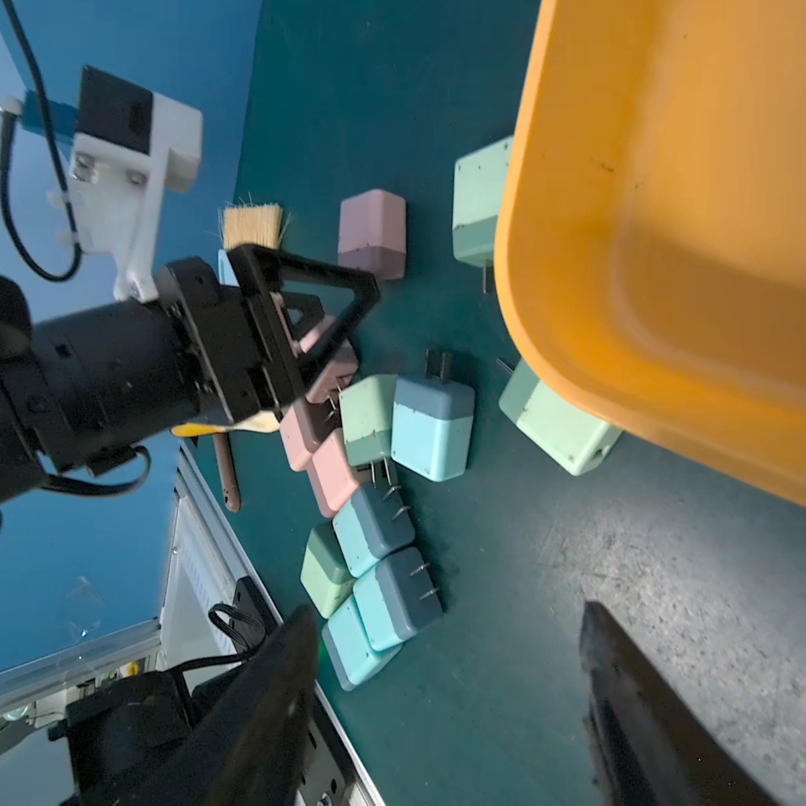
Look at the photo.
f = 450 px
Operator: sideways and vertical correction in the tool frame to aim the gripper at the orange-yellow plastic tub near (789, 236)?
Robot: right 11.1 centimetres, up 6.2 centimetres
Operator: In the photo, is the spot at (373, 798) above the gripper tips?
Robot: no
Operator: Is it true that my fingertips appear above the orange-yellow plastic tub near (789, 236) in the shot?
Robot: no
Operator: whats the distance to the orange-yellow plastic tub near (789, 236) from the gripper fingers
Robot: 15.7 centimetres
